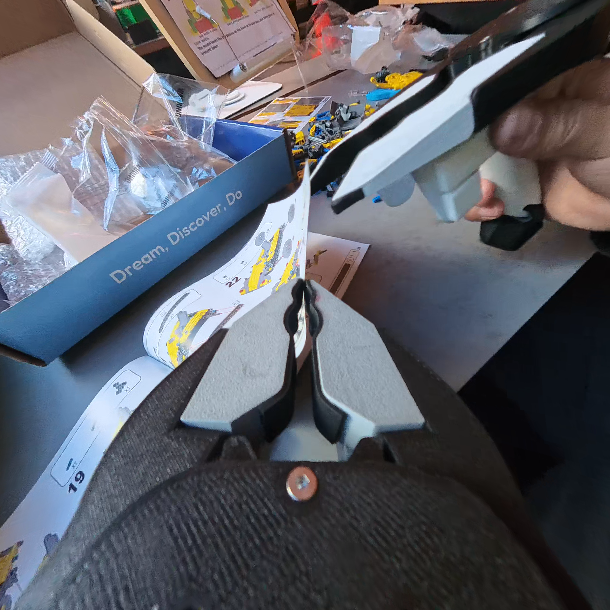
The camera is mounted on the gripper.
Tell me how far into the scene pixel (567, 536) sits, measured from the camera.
7.3 inches
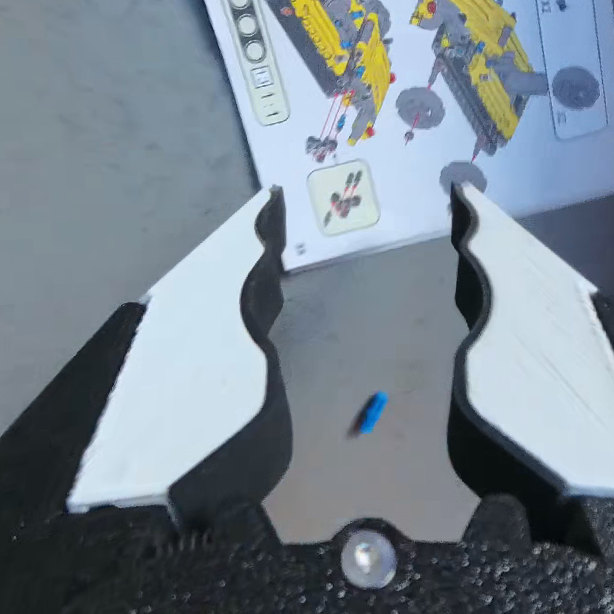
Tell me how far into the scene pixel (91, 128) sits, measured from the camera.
6.7 inches
